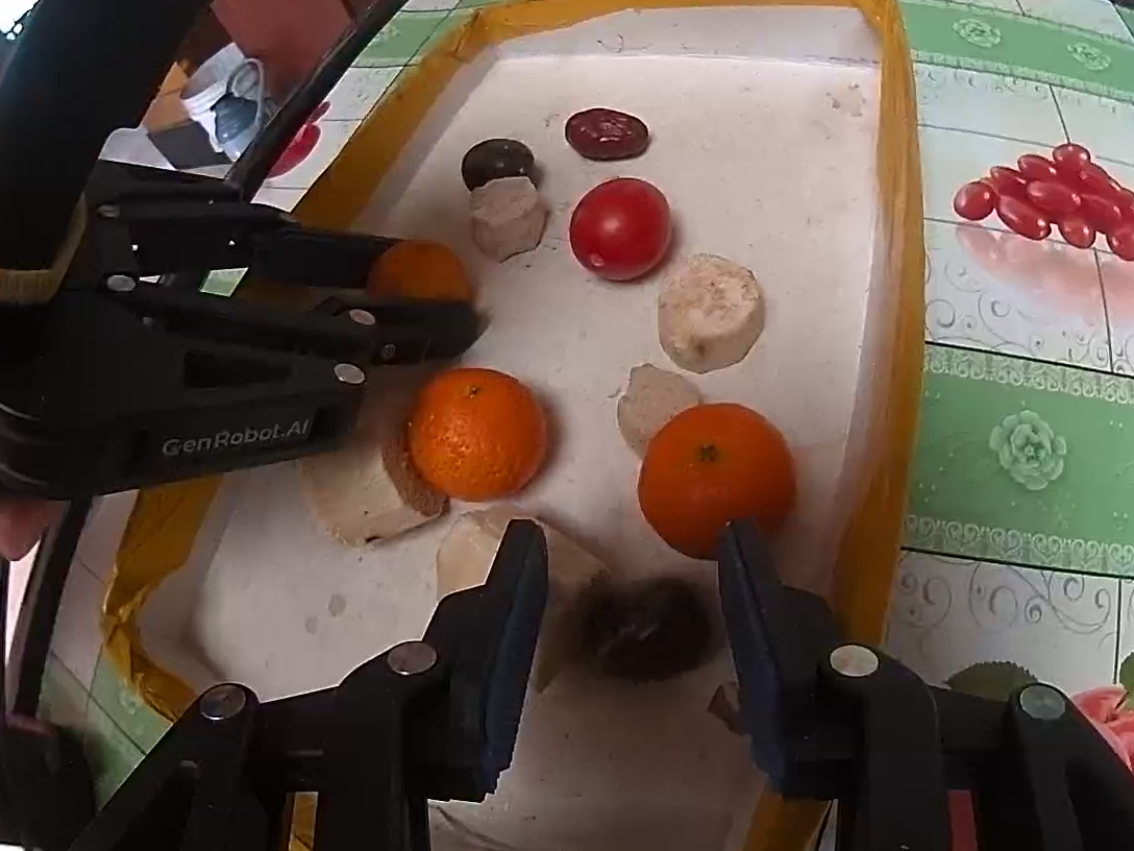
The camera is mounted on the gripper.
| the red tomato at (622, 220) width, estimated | 2.9 cm |
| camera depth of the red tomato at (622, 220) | 17.9 cm |
